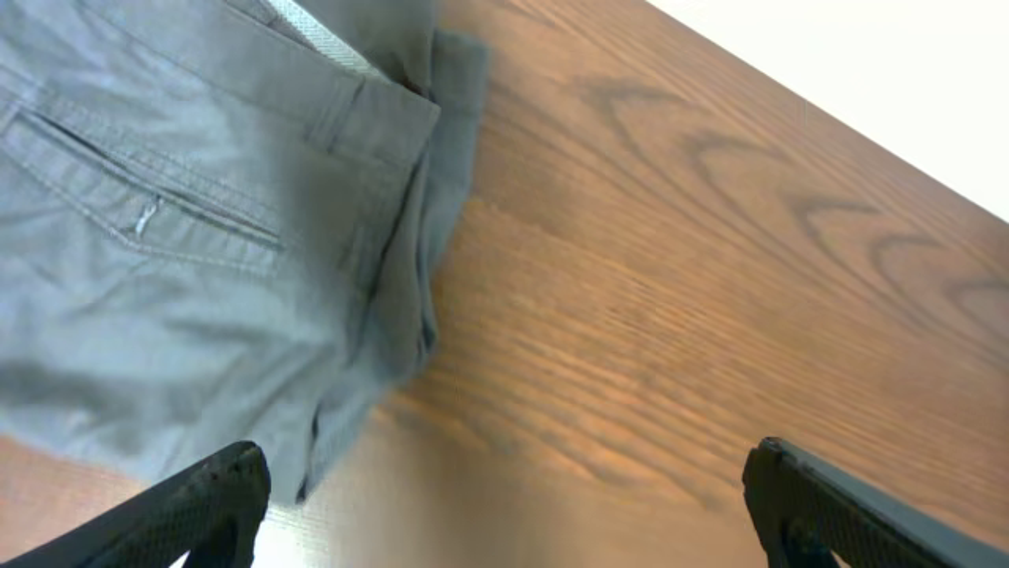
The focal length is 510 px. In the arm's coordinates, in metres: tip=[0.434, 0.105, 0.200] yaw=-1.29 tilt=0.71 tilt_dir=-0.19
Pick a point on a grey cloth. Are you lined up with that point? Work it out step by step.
Grey cloth: pixel (237, 179)
Spot straight below the gripper: (371, 402)
Error right in the picture: about -0.075 m
Error up in the picture: about 0.112 m
Picture right, in the arm's axes = (cos(yaw), sin(yaw)) = (cos(-1.29), sin(-1.29)) = (0.277, -0.961)
Picture up, in the arm's axes = (-sin(yaw), cos(yaw)) = (0.961, 0.277)
Move = error right * picture right + error up * picture up = -0.075 * (0.277, -0.961) + 0.112 * (0.961, 0.277) = (0.087, 0.103) m
Target = tip + move = (0.434, 0.105) + (0.087, 0.103) = (0.521, 0.208) m
Length of the move = sqrt(0.087^2 + 0.103^2) = 0.135 m
Lined up (within 0.02 m)? 0.135 >= 0.02, so no
